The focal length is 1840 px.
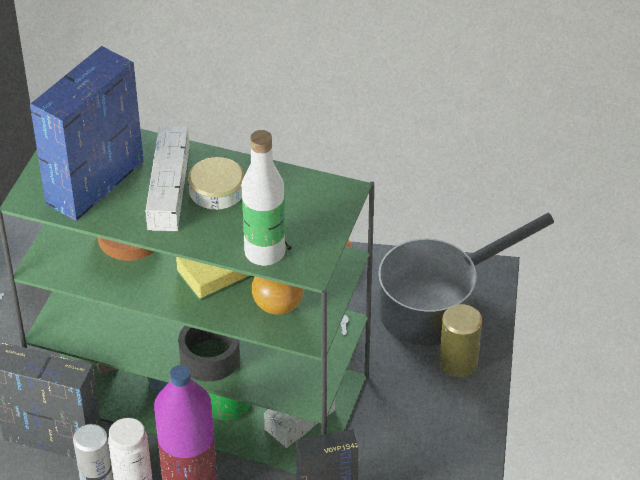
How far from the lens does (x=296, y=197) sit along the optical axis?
9.126 ft

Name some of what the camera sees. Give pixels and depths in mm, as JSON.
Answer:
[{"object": "box", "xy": [88, 132], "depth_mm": 2666}, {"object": "can", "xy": [216, 183], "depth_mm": 2753}]

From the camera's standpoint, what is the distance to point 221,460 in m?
3.03

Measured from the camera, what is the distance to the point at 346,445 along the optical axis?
2847 millimetres

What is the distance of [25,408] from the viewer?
116.84 inches

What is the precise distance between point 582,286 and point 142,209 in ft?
6.17

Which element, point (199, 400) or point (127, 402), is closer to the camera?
point (199, 400)

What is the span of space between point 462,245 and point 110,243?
5.715 ft

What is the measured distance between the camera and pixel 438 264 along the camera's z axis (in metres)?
3.28

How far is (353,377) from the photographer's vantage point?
10.299 feet

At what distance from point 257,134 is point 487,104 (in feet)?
7.78

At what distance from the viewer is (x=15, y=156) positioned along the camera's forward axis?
4492 millimetres

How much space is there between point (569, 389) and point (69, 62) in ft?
5.50

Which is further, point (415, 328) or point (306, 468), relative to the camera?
point (415, 328)

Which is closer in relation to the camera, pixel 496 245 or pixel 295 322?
pixel 295 322

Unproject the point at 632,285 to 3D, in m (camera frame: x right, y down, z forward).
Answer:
(0.751, 0.109, 4.410)

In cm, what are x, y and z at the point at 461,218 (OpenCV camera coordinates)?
(35.2, -5.3, 456.2)

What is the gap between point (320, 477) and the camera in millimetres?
2879
